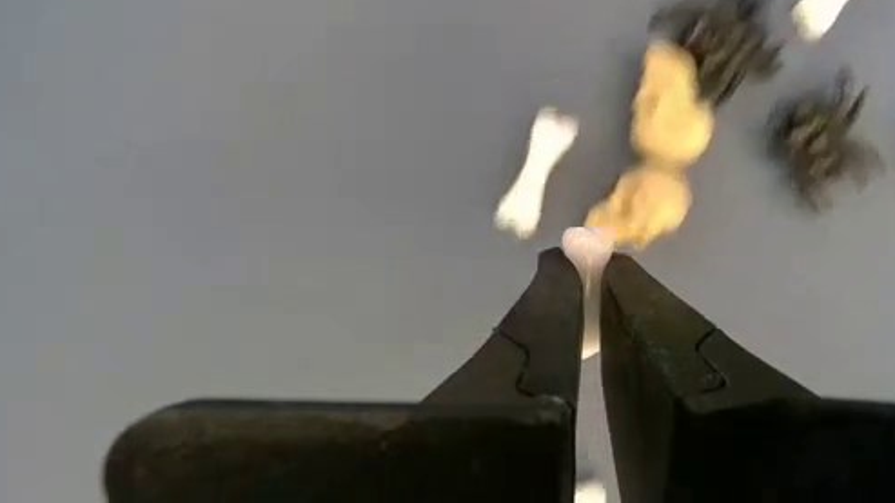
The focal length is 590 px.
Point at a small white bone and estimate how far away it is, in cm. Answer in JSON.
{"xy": [556, 128], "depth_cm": 12.5}
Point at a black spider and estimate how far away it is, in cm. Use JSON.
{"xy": [821, 155], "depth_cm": 14.2}
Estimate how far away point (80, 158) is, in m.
0.112
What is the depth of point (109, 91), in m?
0.110
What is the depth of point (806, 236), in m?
0.149
